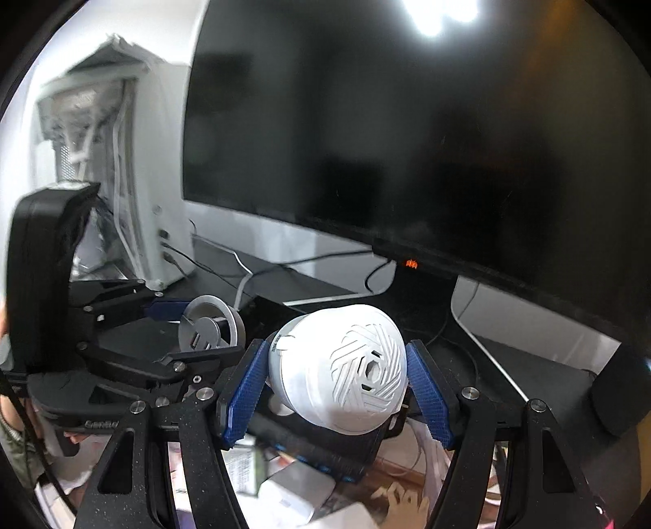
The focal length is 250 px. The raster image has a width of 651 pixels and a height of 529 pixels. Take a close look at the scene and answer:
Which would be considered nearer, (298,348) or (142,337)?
(298,348)

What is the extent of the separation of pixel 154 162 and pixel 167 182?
0.152 ft

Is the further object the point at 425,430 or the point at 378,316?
the point at 425,430

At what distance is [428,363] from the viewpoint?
91 mm

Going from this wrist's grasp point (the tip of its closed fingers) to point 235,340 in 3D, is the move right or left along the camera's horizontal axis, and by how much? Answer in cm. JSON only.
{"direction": "left", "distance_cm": 6.8}

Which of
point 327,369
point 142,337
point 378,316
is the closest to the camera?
point 327,369

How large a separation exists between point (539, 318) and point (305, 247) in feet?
1.968

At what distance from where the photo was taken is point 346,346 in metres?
0.096

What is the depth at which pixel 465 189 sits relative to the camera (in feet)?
0.444

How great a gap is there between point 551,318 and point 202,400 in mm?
603

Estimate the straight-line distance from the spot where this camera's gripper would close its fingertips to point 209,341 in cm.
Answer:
9.3

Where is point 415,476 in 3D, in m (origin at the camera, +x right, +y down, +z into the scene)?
(0.072, 0.179, 0.170)

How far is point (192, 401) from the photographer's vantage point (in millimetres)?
66

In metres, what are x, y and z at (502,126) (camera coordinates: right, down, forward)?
(0.100, -0.094, 0.105)

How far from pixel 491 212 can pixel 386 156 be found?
79 millimetres

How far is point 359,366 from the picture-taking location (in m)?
0.092

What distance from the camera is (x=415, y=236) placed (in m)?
0.165

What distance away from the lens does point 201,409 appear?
0.203 ft

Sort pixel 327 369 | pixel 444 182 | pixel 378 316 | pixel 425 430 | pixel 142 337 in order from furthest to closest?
pixel 142 337
pixel 425 430
pixel 444 182
pixel 378 316
pixel 327 369

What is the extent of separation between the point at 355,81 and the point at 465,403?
194mm

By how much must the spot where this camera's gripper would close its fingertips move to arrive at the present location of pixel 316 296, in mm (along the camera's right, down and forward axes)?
(-37, -13, 293)

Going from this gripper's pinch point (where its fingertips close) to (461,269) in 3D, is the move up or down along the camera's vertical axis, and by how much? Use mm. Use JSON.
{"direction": "up", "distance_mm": 45}

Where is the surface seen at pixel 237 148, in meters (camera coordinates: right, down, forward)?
(-0.098, -0.131, 0.205)

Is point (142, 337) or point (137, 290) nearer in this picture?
point (137, 290)

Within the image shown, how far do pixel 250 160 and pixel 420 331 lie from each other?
1.006 feet

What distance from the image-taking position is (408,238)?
0.169 meters

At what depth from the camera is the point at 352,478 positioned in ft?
0.493
